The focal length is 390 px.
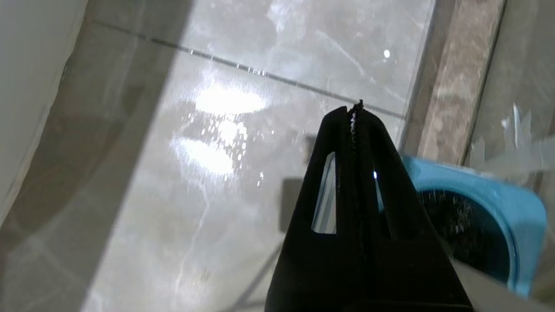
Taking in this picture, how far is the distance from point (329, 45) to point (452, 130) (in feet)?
0.465

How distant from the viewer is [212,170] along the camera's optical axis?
0.316m

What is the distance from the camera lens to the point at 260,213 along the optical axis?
321 mm

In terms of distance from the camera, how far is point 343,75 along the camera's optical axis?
1.153 feet

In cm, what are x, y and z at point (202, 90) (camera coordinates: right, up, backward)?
(-6.1, 5.3, -31.6)

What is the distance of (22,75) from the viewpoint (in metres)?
0.297

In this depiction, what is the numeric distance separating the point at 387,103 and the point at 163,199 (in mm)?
207

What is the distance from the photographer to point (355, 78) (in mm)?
353

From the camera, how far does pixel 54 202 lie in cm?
31.6

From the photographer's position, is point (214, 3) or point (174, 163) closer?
point (174, 163)

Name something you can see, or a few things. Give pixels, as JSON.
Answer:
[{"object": "pale slanting handle", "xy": [502, 297]}]

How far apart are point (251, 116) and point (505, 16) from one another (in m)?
0.251

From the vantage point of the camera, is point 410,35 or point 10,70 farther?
point 410,35

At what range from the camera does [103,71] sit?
31.6 centimetres

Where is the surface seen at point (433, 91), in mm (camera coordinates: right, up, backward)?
(139, 58, -330)

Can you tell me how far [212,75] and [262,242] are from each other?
0.144m

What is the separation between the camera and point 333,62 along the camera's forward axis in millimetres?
359
